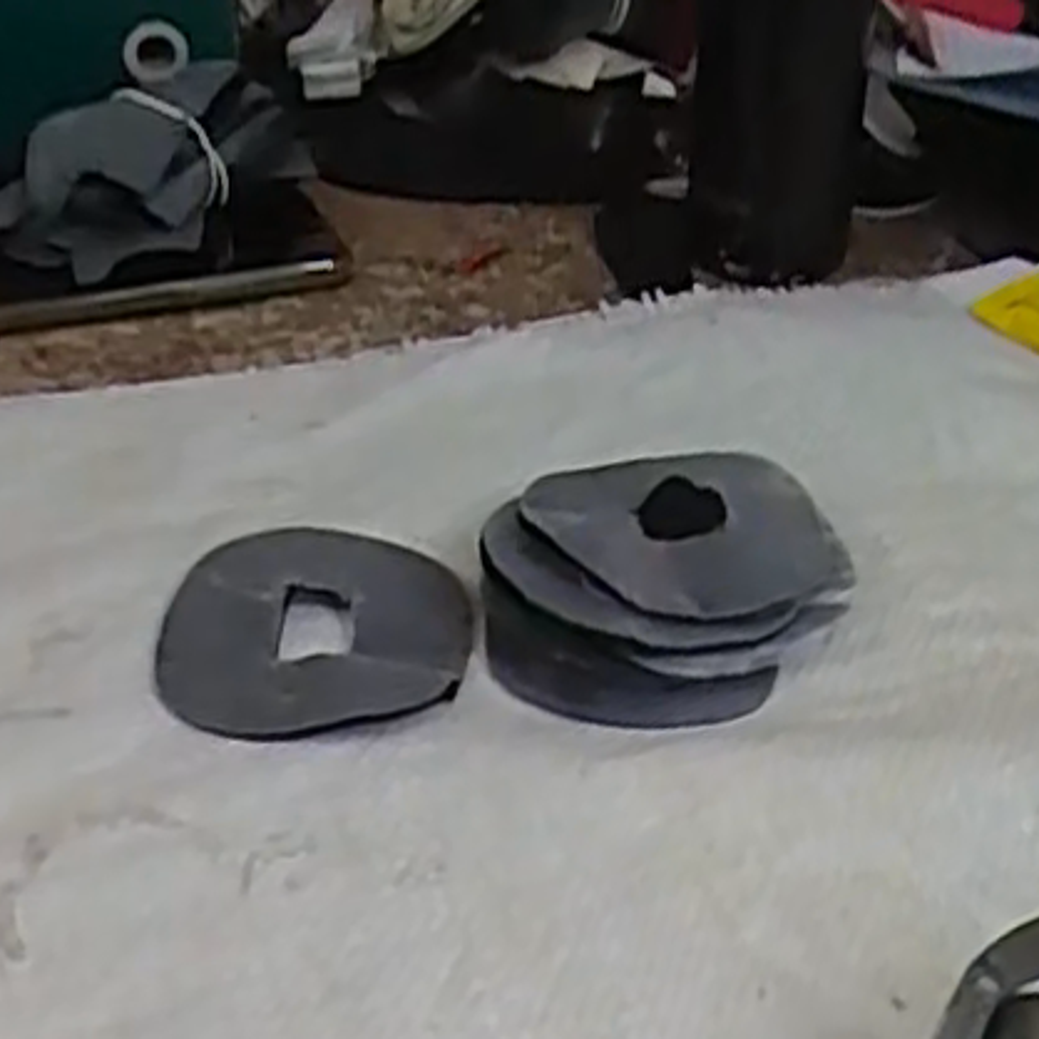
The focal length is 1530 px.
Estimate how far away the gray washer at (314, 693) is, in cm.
38.9
